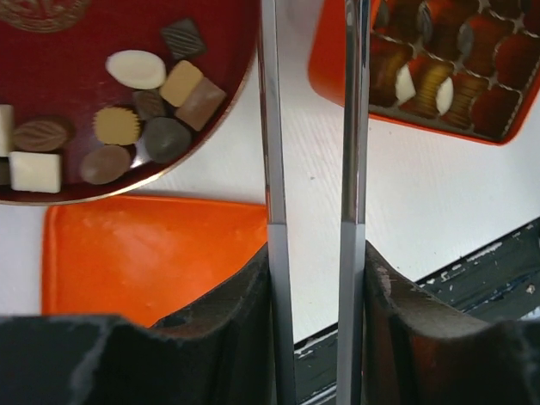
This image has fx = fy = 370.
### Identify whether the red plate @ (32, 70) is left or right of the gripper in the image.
left

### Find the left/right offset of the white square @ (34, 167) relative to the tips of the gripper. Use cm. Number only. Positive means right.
-19.7

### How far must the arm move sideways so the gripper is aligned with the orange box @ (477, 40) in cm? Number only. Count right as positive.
+13.0

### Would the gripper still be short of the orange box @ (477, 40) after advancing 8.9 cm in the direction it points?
Yes.

